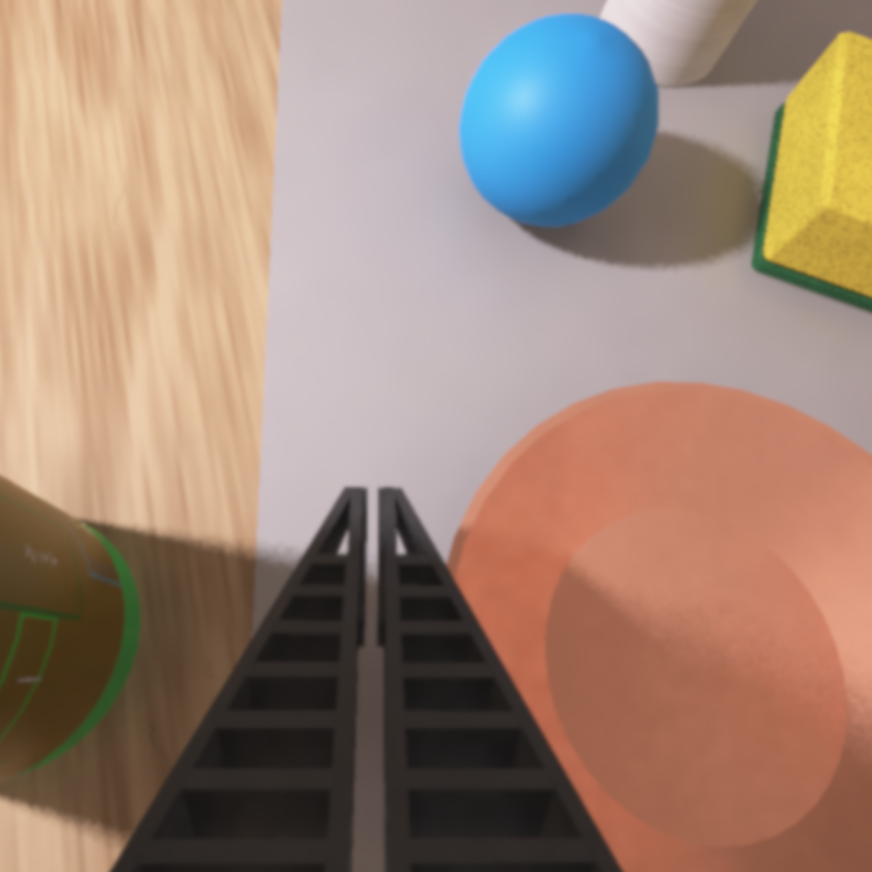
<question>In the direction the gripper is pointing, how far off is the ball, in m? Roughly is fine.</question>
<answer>0.08 m.</answer>
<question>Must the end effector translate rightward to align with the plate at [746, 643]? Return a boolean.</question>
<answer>True</answer>
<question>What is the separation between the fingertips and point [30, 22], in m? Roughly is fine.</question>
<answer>0.24 m.</answer>
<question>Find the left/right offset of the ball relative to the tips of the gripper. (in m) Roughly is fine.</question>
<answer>0.05 m to the right.</answer>
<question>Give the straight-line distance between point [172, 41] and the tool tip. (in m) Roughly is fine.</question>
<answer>0.21 m.</answer>
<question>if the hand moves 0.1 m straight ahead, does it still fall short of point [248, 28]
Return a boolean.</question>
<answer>True</answer>
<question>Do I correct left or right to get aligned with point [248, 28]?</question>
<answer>Left.</answer>
